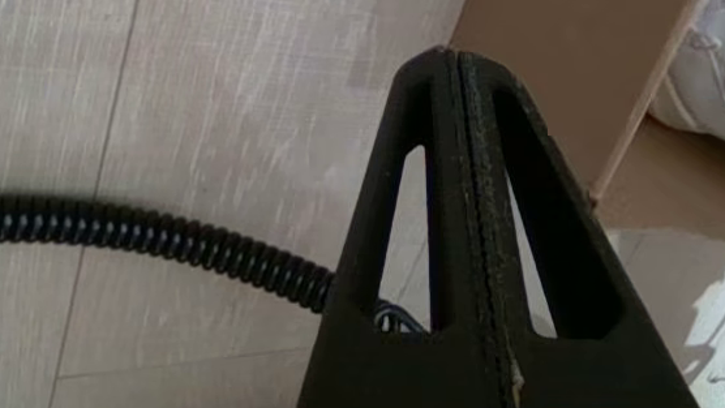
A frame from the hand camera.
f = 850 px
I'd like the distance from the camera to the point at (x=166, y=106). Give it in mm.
roughly 369 mm
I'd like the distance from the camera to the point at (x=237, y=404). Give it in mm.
roughly 511 mm
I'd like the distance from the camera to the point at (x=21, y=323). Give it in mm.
roughly 404 mm
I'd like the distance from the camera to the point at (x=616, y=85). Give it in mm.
roughly 320 mm
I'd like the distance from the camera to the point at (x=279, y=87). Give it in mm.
roughly 390 mm
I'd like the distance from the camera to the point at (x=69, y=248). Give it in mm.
roughly 390 mm
